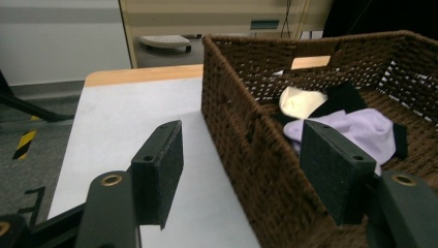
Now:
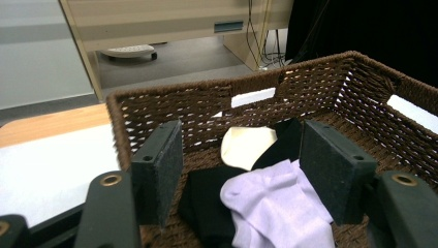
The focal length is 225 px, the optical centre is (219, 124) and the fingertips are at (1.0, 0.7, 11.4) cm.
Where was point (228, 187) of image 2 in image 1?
[291, 126]
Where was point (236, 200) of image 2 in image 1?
[298, 134]
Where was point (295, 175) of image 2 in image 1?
[349, 122]
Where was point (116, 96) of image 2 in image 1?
[211, 38]
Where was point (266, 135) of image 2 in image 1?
[317, 98]
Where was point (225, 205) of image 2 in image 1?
[288, 136]
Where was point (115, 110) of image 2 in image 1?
[214, 46]
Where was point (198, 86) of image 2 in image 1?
[271, 42]
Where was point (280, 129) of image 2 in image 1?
[332, 91]
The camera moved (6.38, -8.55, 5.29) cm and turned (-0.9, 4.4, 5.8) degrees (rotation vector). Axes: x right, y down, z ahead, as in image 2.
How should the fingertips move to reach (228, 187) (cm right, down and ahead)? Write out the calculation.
In image 1: (291, 126)
Lens distortion: small
Without the rotation = (291, 126) rotated by (0.9, -4.4, -5.8) degrees = (272, 116)
Shift in y = 116 - 187 = -71 px
Pixels from centre = 116 - 124 = -8 px
Depth = (focal length × move down - pixels from centre × move ahead) / shift = (225 × (-8.55) - (-8) × 5.29) / (-71) = (-1923.75 - (-42.32)) / (-71) = -1881.43 / (-71) = 26.5 cm
Right of the camera = (x - centre x) × depth / focal length = (228 - 219) × 26.5 / 225 = 1.1 cm
Down from the camera = (y - centre y) × depth / focal length = (187 - 124) × 26.5 / 225 = 7.4 cm
From the fingertips = (right, down, depth) - fingertips = (1.1, 7.4, 26.5) - (1.0, 0.7, 11.4) = (0.1, 6.7, 15.1) cm
Is that point where the fingertips would close? no
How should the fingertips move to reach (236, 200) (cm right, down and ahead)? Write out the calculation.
In image 1: (298, 134)
Lens distortion: small
Without the rotation = (298, 134) rotated by (0.9, -4.4, -5.8) degrees = (279, 123)
Shift in y = 123 - 200 = -77 px
Pixels from centre = 123 - 124 = -1 px
Depth = (focal length × move down - pixels from centre × move ahead) / shift = (225 × (-8.55) - (-1) × 5.29) / (-77) = (-1923.75 - (-5.29)) / (-77) = -1918.46 / (-77) = 24.9 cm
Right of the camera = (x - centre x) × depth / focal length = (236 - 219) × 24.9 / 225 = 1.9 cm
Down from the camera = (y - centre y) × depth / focal length = (200 - 124) × 24.9 / 225 = 8.4 cm
From the fingertips = (right, down, depth) - fingertips = (1.9, 8.4, 24.9) - (1.0, 0.7, 11.4) = (0.9, 7.7, 13.5) cm
Is that point where the fingertips would close? no
